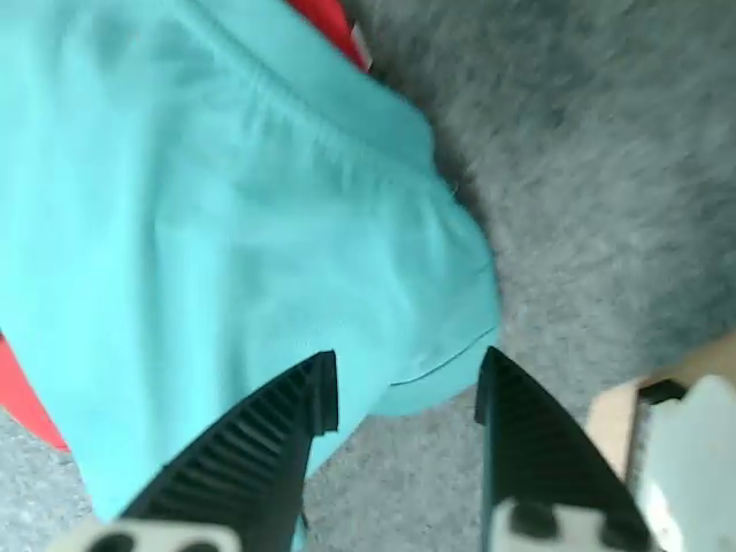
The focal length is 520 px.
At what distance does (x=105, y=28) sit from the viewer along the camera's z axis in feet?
0.52

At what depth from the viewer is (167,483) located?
8.6 cm

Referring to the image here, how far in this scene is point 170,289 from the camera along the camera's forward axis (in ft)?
0.54

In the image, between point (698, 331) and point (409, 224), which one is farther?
point (698, 331)

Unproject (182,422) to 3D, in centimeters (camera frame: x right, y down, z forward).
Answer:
(-6.3, 5.0, 18.0)

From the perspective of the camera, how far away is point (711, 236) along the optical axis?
0.612 feet

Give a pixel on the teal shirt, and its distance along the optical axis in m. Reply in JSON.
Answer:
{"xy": [207, 230], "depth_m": 0.160}

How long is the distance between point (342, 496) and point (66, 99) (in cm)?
20.1

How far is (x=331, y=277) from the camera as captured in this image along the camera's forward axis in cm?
16.3

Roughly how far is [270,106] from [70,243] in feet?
0.28

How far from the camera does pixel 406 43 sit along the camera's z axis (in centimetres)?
18.9

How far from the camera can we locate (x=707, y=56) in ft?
0.56

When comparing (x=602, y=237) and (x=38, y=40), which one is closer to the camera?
(x=38, y=40)

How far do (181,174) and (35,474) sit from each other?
0.23 metres

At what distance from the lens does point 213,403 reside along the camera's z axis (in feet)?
0.58

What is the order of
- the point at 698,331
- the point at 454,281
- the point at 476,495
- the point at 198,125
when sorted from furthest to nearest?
the point at 476,495, the point at 698,331, the point at 454,281, the point at 198,125

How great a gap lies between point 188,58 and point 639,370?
0.638ft

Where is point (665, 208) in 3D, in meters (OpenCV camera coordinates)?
(0.107, -0.025, 0.187)
